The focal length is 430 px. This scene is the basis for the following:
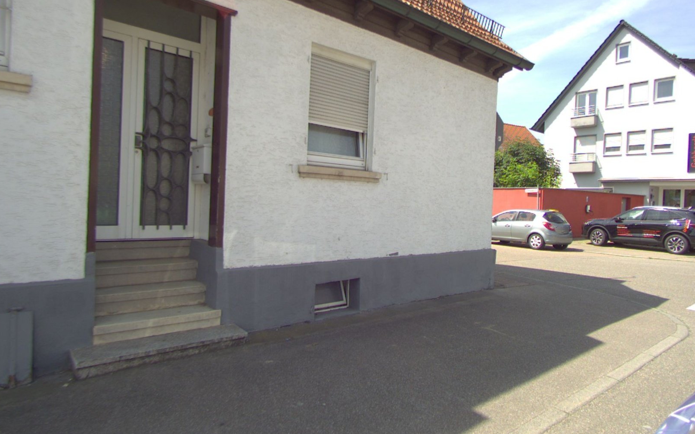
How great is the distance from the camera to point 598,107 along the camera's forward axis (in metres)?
26.7

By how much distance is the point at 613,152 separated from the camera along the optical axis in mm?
26053

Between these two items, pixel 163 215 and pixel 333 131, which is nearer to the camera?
pixel 163 215

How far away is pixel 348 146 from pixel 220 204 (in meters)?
2.06

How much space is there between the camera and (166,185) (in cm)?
459

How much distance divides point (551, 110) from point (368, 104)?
27459mm

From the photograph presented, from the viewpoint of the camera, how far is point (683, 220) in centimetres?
1545

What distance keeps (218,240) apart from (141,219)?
0.94m

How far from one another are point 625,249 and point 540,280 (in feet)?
33.0

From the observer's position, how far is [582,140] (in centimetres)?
2751

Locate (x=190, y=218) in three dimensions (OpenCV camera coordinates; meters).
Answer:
(-1.77, 0.02, 4.78)

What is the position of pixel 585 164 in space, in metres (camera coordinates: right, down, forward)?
(14.79, -3.17, 26.82)

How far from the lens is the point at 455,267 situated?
6603 millimetres

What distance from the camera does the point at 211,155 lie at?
14.5ft

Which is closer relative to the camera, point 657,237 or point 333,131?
point 333,131

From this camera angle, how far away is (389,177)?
226 inches

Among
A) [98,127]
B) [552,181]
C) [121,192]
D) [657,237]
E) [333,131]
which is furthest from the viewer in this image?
[552,181]

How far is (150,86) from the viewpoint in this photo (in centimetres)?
443

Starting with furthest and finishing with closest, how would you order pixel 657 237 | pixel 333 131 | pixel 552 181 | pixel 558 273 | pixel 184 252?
pixel 552 181, pixel 657 237, pixel 558 273, pixel 333 131, pixel 184 252

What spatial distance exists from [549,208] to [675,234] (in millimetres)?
4310

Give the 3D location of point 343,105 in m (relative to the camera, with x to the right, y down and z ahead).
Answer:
(-0.05, -1.34, 5.25)

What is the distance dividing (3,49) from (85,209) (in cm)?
128

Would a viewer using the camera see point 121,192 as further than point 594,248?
No
